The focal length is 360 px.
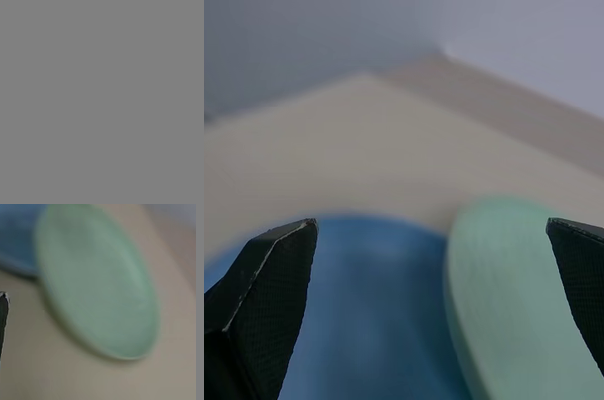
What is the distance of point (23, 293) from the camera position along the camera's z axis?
0.342 meters

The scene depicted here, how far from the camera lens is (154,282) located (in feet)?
1.712

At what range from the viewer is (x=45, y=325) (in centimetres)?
33.2

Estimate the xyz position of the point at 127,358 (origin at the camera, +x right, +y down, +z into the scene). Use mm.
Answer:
(30, 56, 363)

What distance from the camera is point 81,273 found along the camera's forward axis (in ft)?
1.365

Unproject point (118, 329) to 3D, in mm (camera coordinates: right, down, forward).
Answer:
(22, 30, 392)

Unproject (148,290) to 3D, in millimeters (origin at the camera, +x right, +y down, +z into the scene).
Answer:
(67, -16, 477)

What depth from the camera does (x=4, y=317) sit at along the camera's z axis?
10.0 centimetres

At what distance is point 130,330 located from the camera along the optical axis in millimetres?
403

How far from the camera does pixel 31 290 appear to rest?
351 mm

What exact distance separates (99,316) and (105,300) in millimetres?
34

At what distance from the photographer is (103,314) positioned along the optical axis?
39.2cm

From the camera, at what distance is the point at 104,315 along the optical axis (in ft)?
1.291
